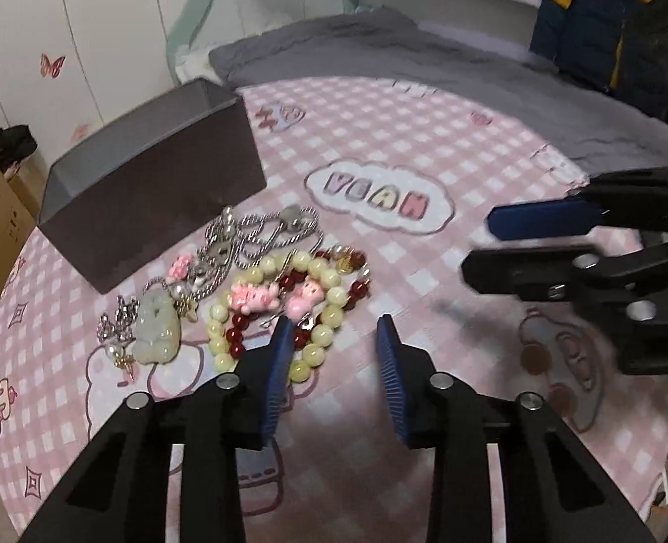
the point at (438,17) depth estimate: 1.103 m
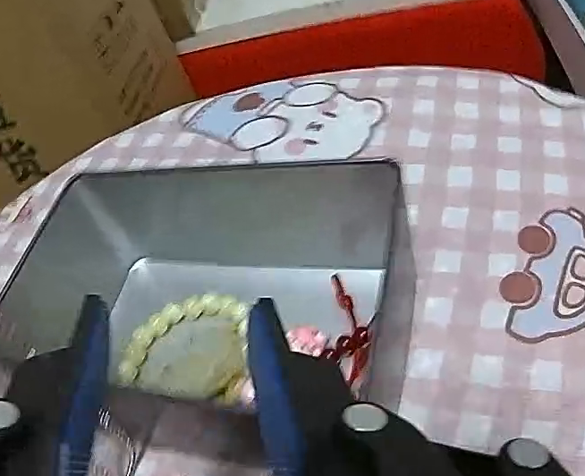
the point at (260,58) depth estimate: 1.087 m
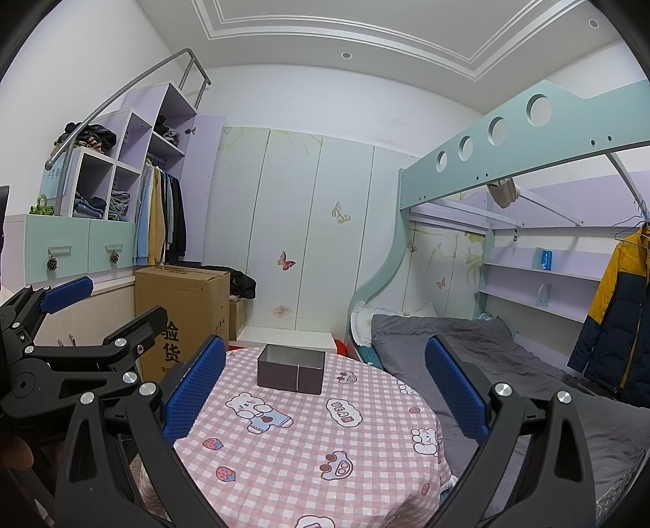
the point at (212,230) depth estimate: 1.661 m
